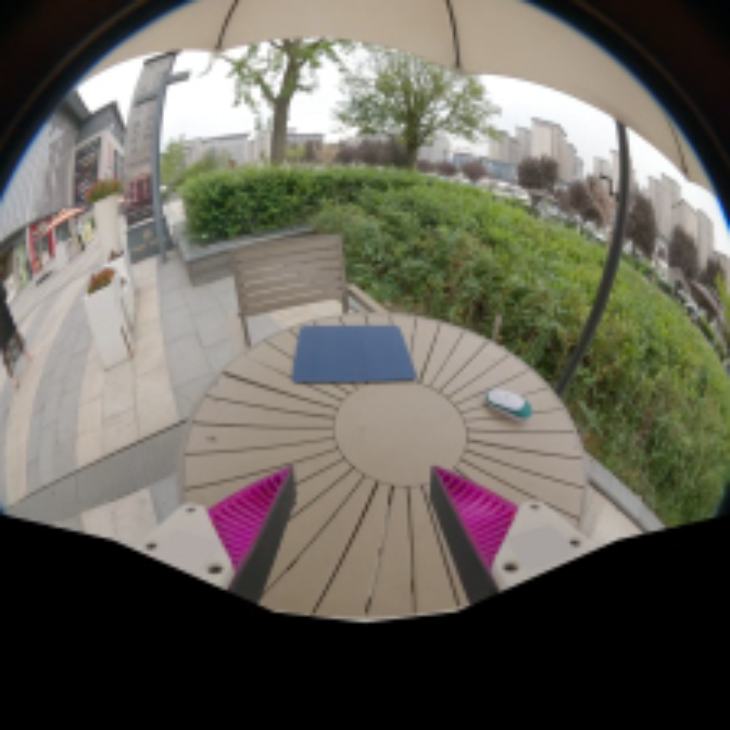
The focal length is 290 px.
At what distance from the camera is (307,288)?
3.744 ft

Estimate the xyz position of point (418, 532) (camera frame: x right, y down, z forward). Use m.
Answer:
(0.075, 0.238, 0.346)

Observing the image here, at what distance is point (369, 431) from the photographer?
48.3 centimetres

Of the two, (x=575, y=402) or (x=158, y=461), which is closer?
(x=158, y=461)

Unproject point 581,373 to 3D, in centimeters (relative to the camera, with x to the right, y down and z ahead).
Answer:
(125.0, 5.4, 129.1)

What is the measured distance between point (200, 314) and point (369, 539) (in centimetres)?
235.3

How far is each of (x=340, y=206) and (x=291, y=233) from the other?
76.7 centimetres

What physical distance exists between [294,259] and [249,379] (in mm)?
698

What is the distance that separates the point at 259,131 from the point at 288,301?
181.51 inches

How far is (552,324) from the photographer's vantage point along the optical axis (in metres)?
1.38

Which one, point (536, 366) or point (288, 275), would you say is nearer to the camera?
point (288, 275)

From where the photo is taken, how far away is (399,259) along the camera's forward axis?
2.38 metres

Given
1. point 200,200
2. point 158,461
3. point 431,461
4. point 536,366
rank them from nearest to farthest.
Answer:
point 431,461 → point 158,461 → point 536,366 → point 200,200

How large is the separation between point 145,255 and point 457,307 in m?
4.71

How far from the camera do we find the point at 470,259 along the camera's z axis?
1.87 meters

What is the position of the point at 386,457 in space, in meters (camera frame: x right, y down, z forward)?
(0.034, 0.152, 0.443)

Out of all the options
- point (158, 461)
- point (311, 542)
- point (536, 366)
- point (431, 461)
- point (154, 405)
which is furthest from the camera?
point (536, 366)

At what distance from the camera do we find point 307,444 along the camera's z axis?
0.45m

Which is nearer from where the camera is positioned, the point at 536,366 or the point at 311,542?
the point at 311,542

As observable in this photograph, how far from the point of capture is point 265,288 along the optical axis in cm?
106.1

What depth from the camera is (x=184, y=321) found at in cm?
201.9

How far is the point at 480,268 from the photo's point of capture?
72.96 inches

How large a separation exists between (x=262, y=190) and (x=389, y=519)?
3.44 metres
